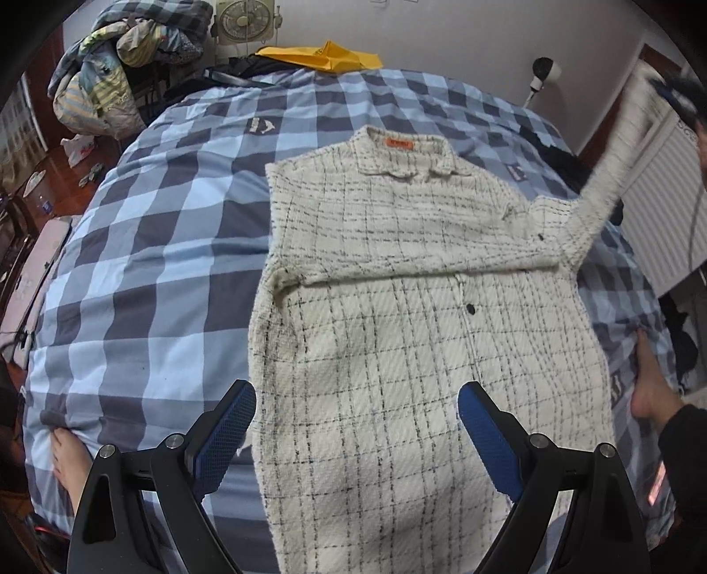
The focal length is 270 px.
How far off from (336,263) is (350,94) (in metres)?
0.569

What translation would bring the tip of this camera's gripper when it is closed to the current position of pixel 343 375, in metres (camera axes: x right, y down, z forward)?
(-0.014, 0.036, 0.140)

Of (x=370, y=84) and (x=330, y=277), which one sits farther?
(x=370, y=84)

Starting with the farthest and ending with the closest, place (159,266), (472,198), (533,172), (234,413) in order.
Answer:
1. (533,172)
2. (472,198)
3. (159,266)
4. (234,413)

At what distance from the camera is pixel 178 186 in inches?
14.17

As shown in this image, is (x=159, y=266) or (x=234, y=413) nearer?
(x=234, y=413)

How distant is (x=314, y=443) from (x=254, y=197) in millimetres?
341

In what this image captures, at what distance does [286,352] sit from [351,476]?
141 millimetres

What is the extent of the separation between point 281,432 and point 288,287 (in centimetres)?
15.2

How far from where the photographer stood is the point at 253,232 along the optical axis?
0.336 metres

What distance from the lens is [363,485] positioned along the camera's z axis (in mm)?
224

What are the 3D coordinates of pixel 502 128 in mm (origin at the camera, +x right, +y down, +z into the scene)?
(459, -567, 642)

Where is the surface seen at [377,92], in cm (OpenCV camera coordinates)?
(5.4, -59.6, 58.5)

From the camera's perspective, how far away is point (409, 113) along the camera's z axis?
56.4 centimetres

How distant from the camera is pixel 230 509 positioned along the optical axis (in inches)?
7.56

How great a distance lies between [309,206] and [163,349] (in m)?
0.268

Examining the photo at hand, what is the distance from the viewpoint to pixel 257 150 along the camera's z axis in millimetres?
419

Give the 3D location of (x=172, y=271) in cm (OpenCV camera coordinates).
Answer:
(-24.3, -4.6, 29.3)

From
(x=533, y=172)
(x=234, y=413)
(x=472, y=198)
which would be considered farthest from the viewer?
(x=533, y=172)

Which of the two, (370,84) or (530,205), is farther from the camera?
(370,84)

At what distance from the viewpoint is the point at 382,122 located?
0.514m

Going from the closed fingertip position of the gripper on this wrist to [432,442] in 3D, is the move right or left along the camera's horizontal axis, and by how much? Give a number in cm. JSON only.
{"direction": "right", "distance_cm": 7.8}

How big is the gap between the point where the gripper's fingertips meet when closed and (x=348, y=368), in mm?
147

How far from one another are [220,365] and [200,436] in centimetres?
21.1

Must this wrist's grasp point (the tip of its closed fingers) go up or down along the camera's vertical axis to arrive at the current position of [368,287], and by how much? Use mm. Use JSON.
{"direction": "up", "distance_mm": 56}

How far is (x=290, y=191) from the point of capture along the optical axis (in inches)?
14.40

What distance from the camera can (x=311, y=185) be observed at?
0.381 m
